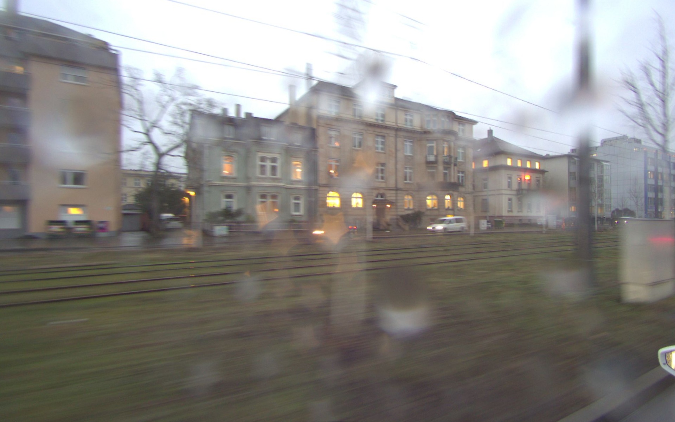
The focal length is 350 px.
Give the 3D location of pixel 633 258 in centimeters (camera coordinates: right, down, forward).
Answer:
(504, 73, 594)

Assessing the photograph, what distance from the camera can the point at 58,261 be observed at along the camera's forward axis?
37.6ft

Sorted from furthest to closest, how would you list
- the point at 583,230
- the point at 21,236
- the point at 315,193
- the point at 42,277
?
the point at 315,193 > the point at 21,236 > the point at 42,277 > the point at 583,230

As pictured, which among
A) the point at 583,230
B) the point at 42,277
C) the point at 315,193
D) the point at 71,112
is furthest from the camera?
the point at 315,193

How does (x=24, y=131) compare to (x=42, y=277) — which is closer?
(x=42, y=277)

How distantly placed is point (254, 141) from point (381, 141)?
1819 centimetres

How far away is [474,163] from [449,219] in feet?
101

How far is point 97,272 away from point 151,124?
22.7 metres

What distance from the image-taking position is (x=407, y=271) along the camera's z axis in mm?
9038

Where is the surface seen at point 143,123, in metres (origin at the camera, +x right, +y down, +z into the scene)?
(-17.10, -7.49, 30.11)

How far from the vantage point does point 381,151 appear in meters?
46.6

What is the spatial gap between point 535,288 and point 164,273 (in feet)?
28.8

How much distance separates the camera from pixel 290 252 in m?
13.8

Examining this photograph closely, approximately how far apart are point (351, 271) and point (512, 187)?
60.7 meters

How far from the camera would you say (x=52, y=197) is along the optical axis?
91.4 feet

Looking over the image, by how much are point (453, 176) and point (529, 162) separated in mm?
20567

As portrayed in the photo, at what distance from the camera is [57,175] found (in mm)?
27992

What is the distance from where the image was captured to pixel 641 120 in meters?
9.49

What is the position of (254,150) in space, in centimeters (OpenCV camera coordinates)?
(-902, -637, 3646)

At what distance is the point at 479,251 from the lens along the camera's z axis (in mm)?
13558

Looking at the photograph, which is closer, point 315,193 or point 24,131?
point 24,131

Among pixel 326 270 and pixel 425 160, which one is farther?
pixel 425 160

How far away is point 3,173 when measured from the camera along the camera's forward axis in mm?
27397
